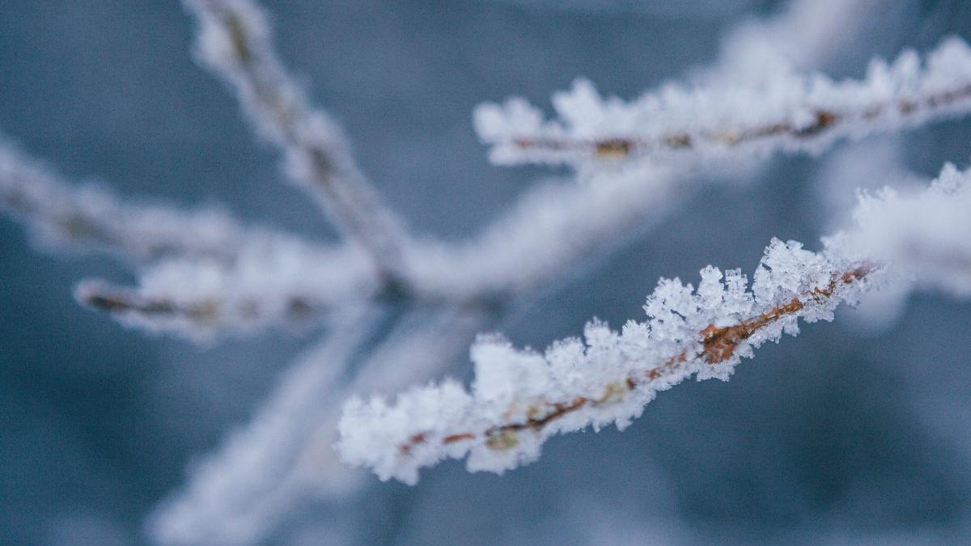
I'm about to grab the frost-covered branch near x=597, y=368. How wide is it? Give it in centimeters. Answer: 1.1 centimeters
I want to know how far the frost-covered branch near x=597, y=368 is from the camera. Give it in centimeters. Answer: 8.5 centimeters
